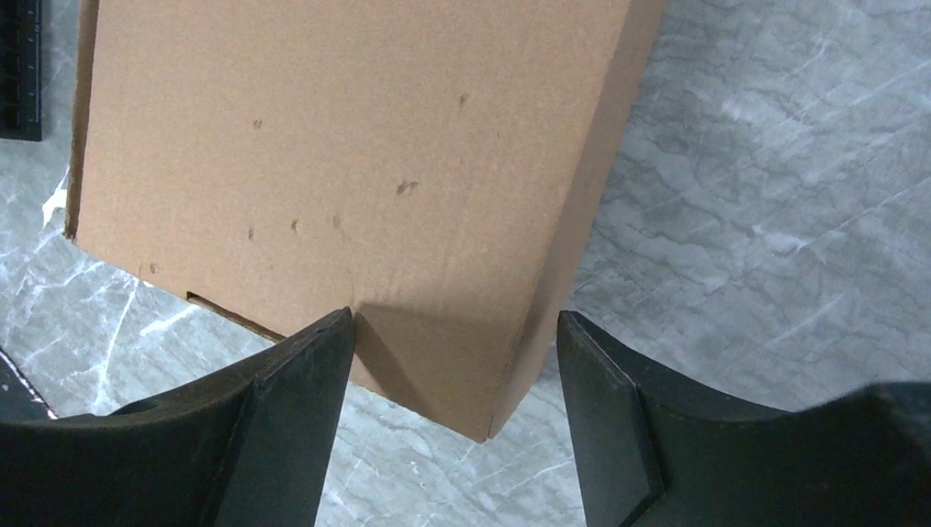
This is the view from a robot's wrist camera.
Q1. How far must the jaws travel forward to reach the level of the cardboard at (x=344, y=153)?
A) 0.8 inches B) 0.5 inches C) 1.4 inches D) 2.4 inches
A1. C

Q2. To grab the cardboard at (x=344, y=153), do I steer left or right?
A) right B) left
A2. B

